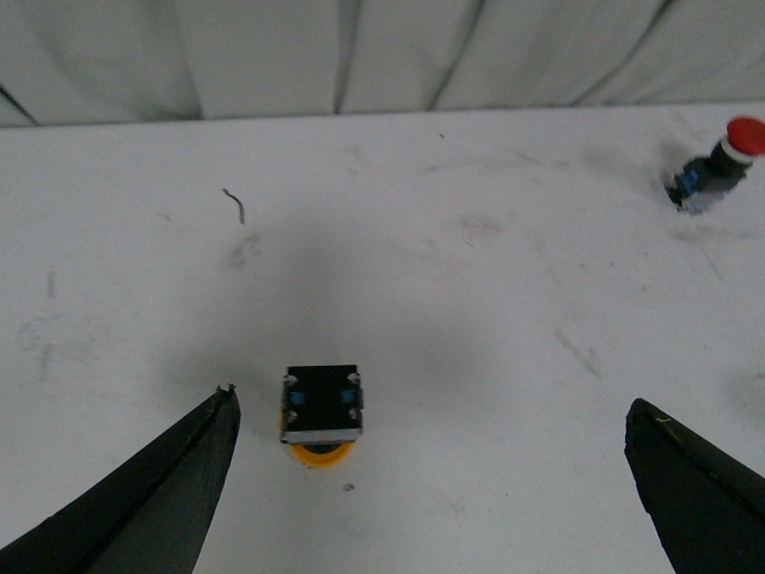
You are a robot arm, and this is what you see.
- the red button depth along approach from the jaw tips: 28 cm
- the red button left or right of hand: right
